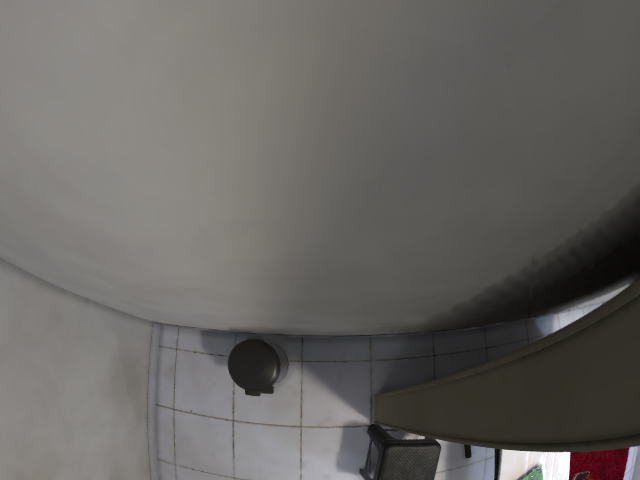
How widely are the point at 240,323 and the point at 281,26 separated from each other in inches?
42.42

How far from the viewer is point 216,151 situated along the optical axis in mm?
159

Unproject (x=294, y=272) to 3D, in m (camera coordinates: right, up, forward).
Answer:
(-0.036, -0.047, 0.384)

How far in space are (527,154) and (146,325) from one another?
179.6 cm

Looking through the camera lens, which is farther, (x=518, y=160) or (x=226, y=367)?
(x=226, y=367)

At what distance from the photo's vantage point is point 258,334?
143.3 cm

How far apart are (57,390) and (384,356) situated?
1.67 meters

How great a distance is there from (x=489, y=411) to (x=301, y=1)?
2.003ft

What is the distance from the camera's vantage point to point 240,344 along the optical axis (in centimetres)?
114.2

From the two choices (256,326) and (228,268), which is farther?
(256,326)

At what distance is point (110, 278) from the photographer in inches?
19.09

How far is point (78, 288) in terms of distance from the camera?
675 mm

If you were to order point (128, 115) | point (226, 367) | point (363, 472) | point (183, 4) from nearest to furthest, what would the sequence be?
1. point (183, 4)
2. point (128, 115)
3. point (363, 472)
4. point (226, 367)

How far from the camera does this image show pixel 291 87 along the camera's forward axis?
0.388ft

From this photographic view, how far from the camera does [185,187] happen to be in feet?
0.63

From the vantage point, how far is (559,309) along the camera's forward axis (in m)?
1.25

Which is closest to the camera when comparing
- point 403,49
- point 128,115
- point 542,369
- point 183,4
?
point 183,4

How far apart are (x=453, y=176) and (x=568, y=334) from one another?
0.28m

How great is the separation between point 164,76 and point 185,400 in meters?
1.77

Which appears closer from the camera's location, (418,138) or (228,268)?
(418,138)

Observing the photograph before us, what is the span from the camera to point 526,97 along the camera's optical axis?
105 mm

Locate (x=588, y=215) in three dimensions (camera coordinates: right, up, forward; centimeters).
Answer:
(32.3, 2.9, 21.0)

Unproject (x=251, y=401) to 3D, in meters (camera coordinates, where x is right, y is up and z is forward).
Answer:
(-0.396, -0.933, 1.339)
